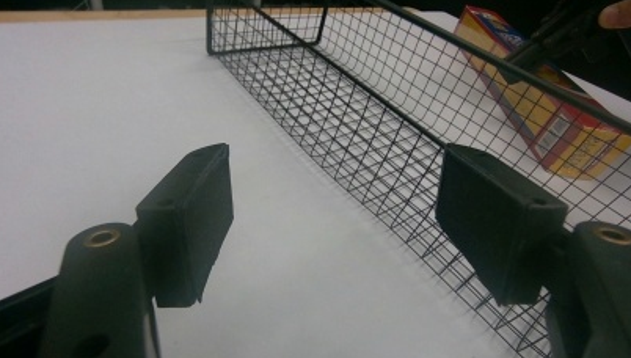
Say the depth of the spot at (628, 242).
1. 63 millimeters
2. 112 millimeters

1.

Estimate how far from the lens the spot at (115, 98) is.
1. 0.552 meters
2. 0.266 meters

2.

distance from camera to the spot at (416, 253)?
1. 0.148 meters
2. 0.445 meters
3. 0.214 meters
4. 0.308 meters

3.

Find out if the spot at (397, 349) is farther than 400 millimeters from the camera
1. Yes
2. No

2.

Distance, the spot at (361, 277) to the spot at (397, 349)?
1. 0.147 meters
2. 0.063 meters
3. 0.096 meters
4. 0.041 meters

4.

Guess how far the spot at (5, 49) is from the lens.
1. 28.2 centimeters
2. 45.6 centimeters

1.

